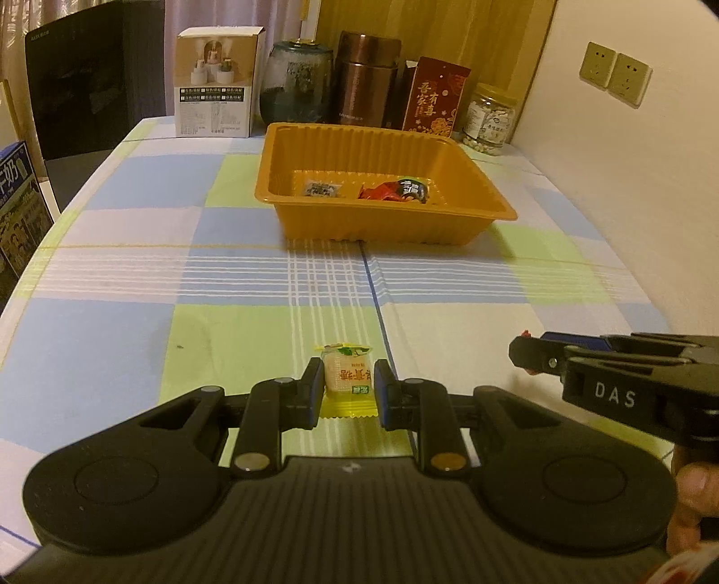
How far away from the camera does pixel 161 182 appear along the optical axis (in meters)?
0.380

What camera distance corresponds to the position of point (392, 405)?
0.099 meters

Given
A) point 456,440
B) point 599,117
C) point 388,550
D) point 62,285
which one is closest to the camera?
point 388,550

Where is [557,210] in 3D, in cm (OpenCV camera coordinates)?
(37.1, -13.5, 51.3)

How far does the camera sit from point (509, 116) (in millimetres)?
571

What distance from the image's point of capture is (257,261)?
31.1 cm

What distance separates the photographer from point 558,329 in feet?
1.011

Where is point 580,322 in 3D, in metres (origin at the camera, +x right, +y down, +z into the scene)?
(0.266, 0.044, 0.320)

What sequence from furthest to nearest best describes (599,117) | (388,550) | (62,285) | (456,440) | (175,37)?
(175,37) → (599,117) → (62,285) → (456,440) → (388,550)

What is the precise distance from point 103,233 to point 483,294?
42.0 centimetres

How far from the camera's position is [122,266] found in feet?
0.897

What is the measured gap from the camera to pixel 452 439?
0.226ft

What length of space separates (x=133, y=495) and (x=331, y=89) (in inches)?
24.09

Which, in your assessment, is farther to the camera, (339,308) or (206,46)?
(206,46)

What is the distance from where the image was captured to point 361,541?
4.1 cm

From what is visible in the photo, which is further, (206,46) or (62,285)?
(206,46)

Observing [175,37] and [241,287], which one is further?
[175,37]

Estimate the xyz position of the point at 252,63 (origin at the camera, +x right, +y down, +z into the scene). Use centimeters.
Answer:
(-15.0, -33.8, 41.6)

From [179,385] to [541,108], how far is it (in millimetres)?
833

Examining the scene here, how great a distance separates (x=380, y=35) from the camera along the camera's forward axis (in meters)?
0.470

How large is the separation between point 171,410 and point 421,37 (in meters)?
0.712

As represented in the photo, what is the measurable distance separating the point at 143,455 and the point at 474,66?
0.788 meters

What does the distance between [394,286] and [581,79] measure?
61.4cm
